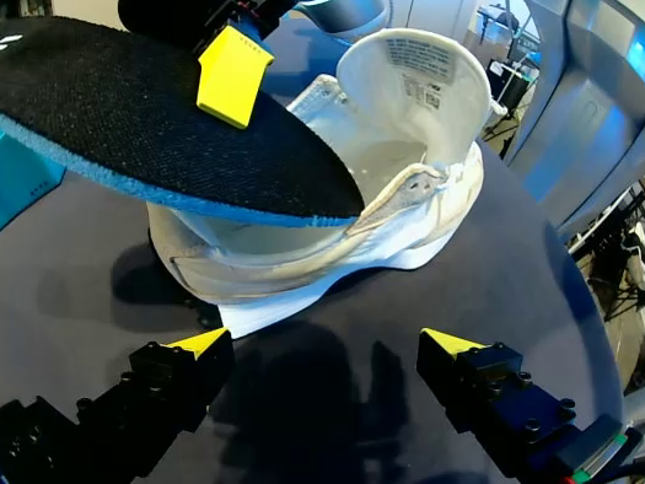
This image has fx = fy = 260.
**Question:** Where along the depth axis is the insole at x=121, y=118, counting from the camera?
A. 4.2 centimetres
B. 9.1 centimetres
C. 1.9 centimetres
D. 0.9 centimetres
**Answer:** A. 4.2 centimetres

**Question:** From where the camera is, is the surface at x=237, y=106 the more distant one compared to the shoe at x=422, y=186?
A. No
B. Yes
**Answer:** A. No

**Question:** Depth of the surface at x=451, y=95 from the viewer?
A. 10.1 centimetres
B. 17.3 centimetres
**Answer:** A. 10.1 centimetres

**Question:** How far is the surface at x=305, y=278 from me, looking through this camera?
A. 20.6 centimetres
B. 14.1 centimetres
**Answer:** B. 14.1 centimetres

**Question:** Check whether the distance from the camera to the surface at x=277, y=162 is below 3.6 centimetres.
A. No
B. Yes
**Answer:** A. No

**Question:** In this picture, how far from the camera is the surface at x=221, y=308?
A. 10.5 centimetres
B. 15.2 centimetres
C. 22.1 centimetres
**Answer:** B. 15.2 centimetres

